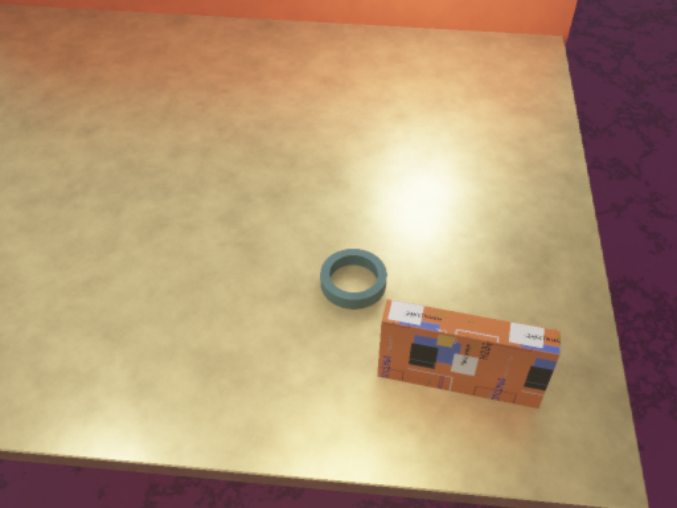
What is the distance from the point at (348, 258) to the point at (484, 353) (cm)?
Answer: 31.1 cm
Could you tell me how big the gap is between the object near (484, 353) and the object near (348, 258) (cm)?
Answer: 9.0 cm
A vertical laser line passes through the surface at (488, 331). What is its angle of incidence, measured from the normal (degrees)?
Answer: 0 degrees
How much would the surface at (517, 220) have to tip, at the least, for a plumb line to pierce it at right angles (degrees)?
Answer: 0 degrees
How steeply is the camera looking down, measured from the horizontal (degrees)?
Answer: 48 degrees
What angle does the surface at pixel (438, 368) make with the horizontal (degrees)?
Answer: 90 degrees
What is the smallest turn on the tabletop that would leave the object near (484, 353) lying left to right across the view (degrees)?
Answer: 13 degrees
